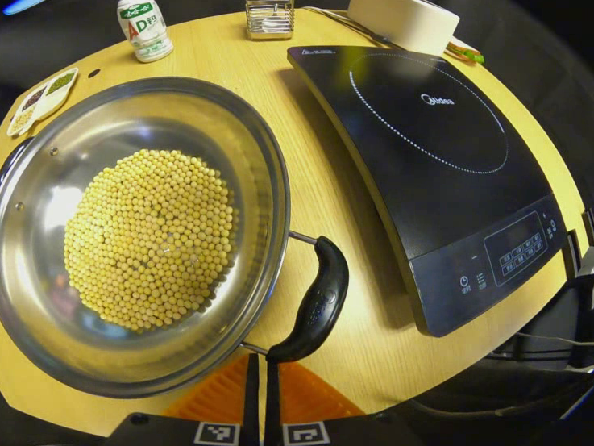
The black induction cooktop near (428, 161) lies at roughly 20 cm from the camera.
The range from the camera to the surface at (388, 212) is 18 cm.
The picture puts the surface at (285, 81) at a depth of 29 cm.
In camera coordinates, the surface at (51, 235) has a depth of 17 cm.
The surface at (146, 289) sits 18 cm from the camera.
